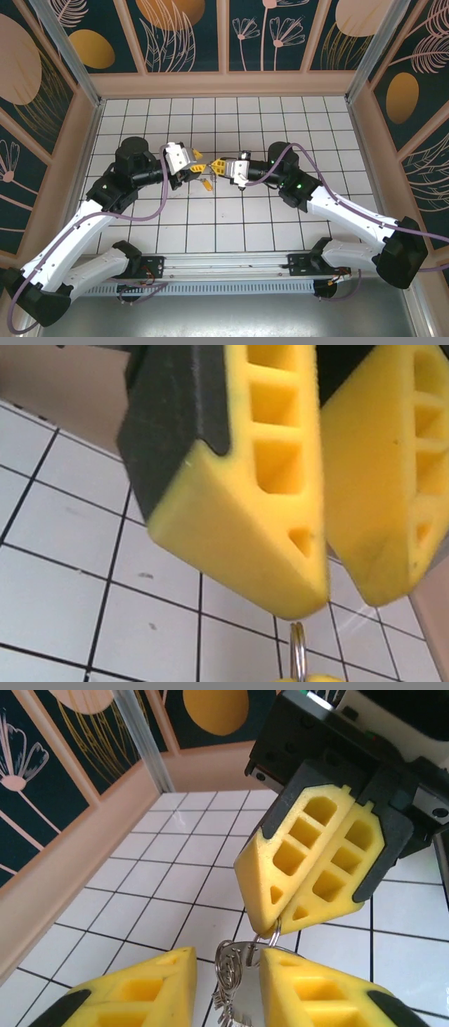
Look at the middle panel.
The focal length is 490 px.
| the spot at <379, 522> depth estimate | 4.4 inches |
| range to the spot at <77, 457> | 23.9 inches |
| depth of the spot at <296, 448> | 3.6 inches |
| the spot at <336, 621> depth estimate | 25.5 inches |
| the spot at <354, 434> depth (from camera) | 4.8 inches |
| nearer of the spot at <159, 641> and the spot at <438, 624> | The spot at <159, 641> |
